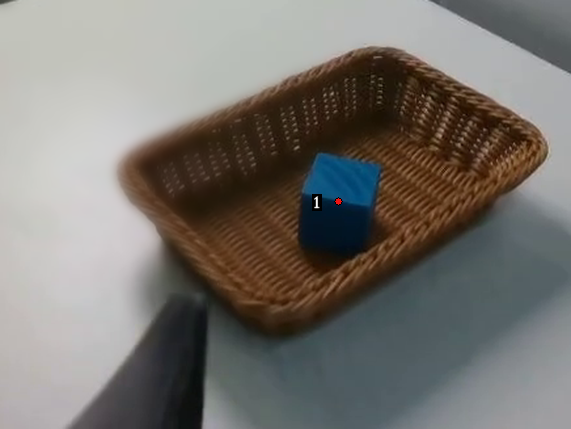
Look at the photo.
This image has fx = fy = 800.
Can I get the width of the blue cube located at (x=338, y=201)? Probably around 2.0 inches.
